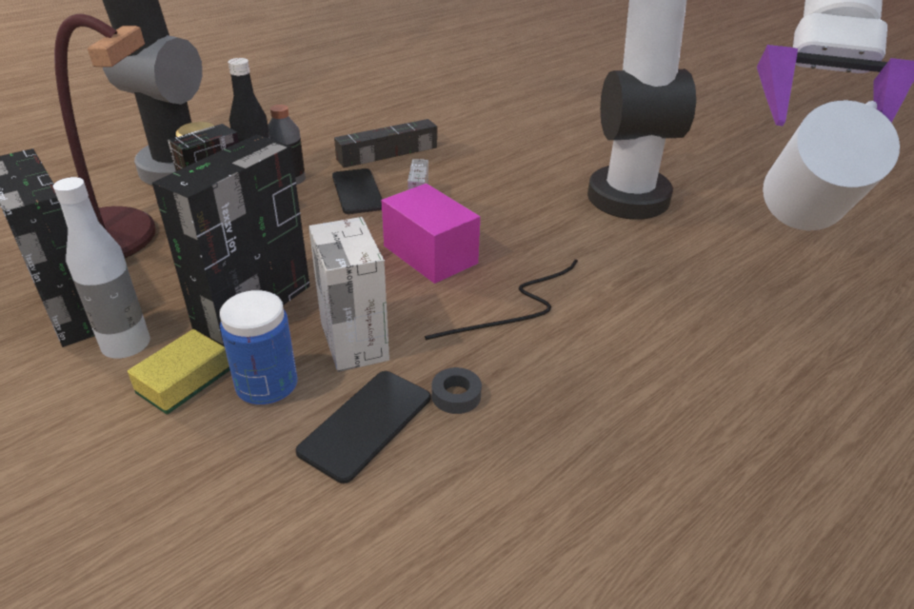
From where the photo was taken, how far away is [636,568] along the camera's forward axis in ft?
2.20

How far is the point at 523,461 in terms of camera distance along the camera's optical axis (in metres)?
0.77

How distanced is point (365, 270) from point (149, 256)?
1.494 feet

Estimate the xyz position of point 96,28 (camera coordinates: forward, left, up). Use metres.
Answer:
(0.887, 0.457, 0.350)

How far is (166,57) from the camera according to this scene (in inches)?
44.07

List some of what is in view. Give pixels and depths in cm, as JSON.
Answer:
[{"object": "phone", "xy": [357, 191], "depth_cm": 122.3}]

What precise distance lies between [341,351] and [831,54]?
61.9 centimetres

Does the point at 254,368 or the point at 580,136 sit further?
the point at 580,136

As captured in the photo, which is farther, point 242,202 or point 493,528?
point 242,202

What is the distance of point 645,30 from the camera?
1.05m

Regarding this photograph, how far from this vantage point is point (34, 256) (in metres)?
0.82

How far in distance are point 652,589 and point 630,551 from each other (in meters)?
0.04

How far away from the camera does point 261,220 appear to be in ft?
2.89

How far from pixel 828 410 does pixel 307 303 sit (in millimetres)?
685

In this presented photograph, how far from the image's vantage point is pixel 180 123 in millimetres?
1208

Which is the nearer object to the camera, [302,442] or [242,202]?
[302,442]

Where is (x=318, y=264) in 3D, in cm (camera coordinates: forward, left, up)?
(83.5, 16.5, 4.8)

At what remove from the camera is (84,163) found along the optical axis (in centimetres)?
101.9
